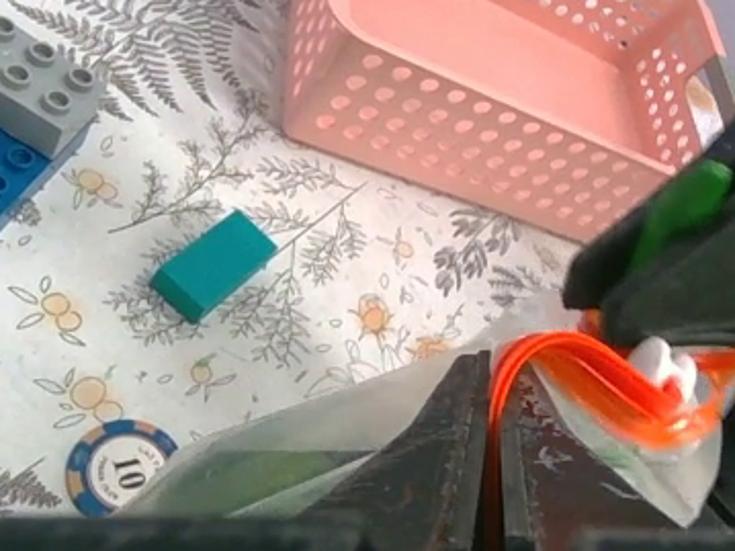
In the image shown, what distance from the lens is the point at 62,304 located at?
34.8cm

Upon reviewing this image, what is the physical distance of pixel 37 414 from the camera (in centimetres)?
32.3

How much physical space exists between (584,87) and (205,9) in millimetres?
276

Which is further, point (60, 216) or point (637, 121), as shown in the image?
point (637, 121)

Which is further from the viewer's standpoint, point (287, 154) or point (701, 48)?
point (701, 48)

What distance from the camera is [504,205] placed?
489 millimetres

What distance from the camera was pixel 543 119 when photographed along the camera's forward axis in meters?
0.419

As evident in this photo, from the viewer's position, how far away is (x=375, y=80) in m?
0.406

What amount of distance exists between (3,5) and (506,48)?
0.310m

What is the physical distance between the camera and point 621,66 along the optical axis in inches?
25.42

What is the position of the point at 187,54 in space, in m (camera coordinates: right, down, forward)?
(-0.085, -0.108, 0.446)

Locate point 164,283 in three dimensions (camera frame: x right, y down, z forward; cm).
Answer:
(-7.8, 0.3, 36.3)

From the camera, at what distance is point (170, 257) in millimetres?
381

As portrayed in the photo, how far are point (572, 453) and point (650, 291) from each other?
3.50 inches

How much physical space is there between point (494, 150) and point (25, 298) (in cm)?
22.5

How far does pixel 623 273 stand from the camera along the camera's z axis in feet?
0.608

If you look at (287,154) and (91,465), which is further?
(287,154)
